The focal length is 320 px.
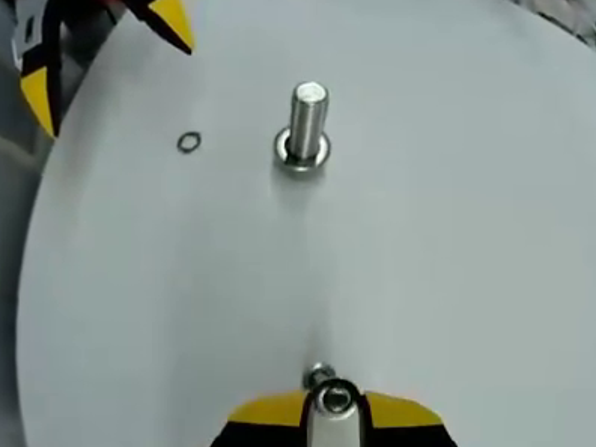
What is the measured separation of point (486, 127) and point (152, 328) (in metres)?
0.312

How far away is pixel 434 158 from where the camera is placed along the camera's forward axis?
229 millimetres

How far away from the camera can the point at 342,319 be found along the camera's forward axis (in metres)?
0.184

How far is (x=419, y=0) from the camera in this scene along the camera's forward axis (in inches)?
12.56

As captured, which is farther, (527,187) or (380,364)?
(527,187)

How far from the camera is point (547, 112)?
0.889 feet

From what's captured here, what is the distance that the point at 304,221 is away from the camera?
0.204 metres

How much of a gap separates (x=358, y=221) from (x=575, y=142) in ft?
1.008

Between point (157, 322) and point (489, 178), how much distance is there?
10.57 inches

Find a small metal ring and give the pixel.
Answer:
(334,401)

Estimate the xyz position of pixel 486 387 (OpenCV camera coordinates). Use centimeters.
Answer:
(13.0, 11.1, 17.1)

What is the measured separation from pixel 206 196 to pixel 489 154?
9.08 inches

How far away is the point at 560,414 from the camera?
161mm

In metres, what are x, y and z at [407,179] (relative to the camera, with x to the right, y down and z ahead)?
(0.078, -0.033, 0.220)

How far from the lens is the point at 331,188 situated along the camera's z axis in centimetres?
21.3

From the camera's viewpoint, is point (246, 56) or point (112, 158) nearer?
point (112, 158)

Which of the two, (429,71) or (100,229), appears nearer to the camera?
(100,229)

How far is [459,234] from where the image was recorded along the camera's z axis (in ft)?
0.682
